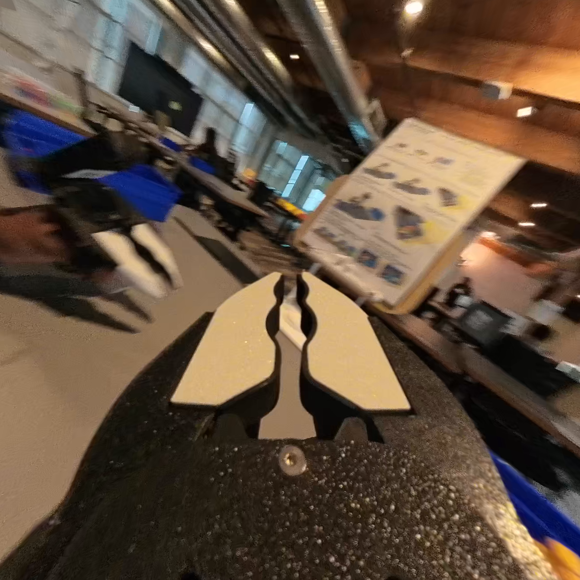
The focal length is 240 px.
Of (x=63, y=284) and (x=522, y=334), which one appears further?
(x=522, y=334)

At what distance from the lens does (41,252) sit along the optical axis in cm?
25.6

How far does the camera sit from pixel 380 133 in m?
4.910

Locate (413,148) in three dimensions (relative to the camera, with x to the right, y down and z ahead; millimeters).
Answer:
(306, -349, 601)

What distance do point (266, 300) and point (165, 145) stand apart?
4271 millimetres

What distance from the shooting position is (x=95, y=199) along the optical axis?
273mm

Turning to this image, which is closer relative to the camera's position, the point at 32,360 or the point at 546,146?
the point at 32,360

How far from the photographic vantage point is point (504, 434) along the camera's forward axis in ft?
5.274

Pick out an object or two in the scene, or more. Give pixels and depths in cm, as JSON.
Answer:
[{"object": "picture board", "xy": [408, 213], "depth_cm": 54.8}]

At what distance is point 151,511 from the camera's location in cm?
4.2

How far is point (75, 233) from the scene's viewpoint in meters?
0.255

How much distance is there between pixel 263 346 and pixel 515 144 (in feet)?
16.471

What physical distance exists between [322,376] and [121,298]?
389mm

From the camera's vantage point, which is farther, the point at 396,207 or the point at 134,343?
the point at 396,207

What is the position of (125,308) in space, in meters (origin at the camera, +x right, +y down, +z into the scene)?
(-0.234, 0.026, 0.346)

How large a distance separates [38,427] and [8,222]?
0.202 meters

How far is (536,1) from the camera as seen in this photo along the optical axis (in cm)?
211.7

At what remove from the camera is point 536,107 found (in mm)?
2984
